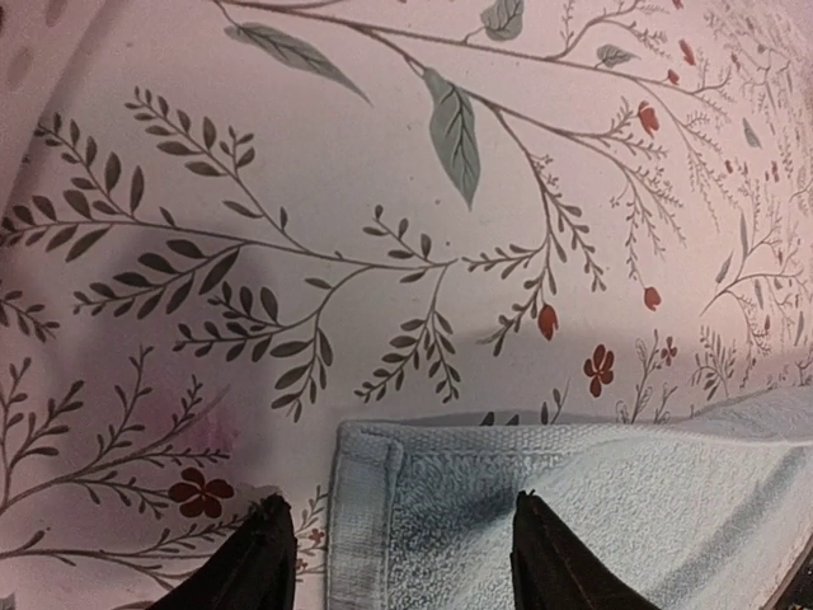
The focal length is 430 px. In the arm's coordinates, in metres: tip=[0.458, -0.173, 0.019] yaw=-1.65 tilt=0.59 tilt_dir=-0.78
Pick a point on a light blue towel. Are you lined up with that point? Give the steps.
Light blue towel: at (695, 508)
Going straight down, the gripper lands at: (382, 494)
Offset right in the image: about 0.160 m
Offset up in the image: about -0.053 m
Image right, in the arm's axes = (cos(yaw), sin(yaw)) = (cos(-1.65), sin(-1.65)) = (-0.079, -0.997)
Image up, in the arm's axes = (-sin(yaw), cos(yaw)) = (0.997, -0.079)
Move = offset right * image right + offset up * image up = 0.160 * (-0.079, -0.997) + (-0.053) * (0.997, -0.079) = (-0.065, -0.155) m
Target = tip + move = (0.458, -0.173) + (-0.065, -0.155) = (0.393, -0.328) m
Distance to move = sqrt((-0.065)^2 + (-0.155)^2) = 0.168 m
Lined up (within 0.02 m)? 0.168 >= 0.02, so no
